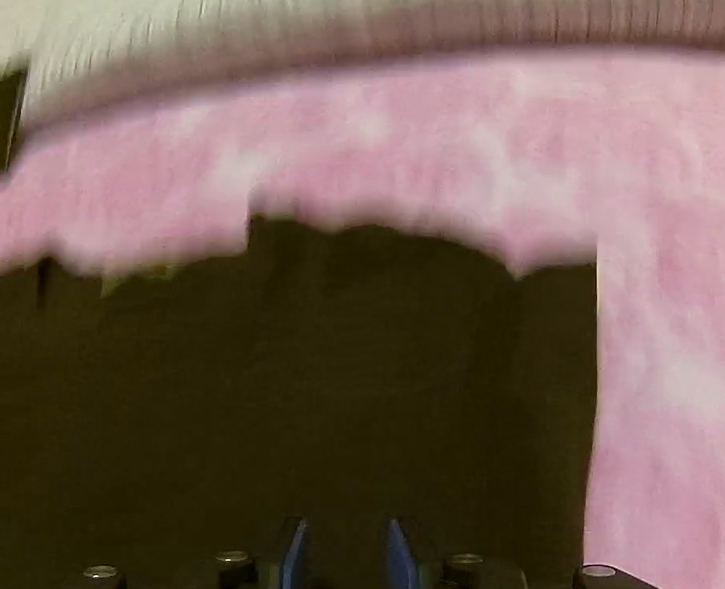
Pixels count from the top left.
[INFO] the surface at (348, 129)/the surface at (577, 359) closer to camera: the surface at (577, 359)
[INFO] the surface at (72, 155) distance from viewpoint: 18.6 inches
[INFO] camera-to-surface at (436, 169) distance: 11.9 inches
[INFO] viewer distance to the surface at (608, 134): 11.6 inches
[INFO] the surface at (688, 217) depth value: 9.4 inches
